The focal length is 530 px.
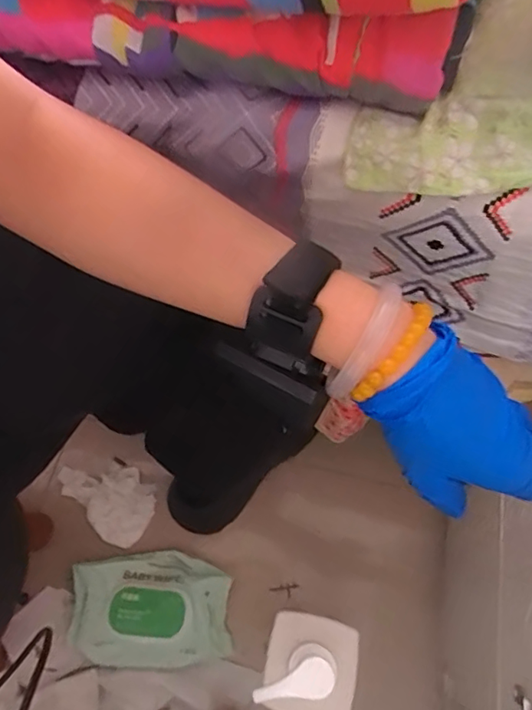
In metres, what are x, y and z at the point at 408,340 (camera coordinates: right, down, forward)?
(0.067, -0.007, 0.247)

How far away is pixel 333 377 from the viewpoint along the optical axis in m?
0.267

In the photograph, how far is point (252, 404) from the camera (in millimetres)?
555

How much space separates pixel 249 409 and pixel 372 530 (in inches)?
25.56

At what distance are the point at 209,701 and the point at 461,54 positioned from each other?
2.190 ft

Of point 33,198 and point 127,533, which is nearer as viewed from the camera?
point 33,198

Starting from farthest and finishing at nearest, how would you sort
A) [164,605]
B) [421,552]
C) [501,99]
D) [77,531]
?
[421,552]
[77,531]
[164,605]
[501,99]

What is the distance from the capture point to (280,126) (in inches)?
12.46

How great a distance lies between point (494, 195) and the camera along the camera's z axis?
300 mm

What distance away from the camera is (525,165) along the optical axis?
0.292 m

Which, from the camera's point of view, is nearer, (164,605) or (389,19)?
(389,19)

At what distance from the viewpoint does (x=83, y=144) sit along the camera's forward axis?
26.0 centimetres

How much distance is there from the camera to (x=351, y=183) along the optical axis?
0.314 meters

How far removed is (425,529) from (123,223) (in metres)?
0.943

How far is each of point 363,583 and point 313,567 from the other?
0.110m

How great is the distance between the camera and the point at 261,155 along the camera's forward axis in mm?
329

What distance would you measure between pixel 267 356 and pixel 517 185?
171 mm

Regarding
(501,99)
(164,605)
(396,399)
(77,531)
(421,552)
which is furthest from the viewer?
(421,552)

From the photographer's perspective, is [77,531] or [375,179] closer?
[375,179]

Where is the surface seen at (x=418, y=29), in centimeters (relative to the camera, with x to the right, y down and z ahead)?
(7.9, -16.8, 27.2)

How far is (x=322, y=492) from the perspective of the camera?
3.776 feet

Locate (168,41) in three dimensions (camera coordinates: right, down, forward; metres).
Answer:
(-0.057, -0.182, 0.306)

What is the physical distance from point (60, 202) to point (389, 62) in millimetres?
189
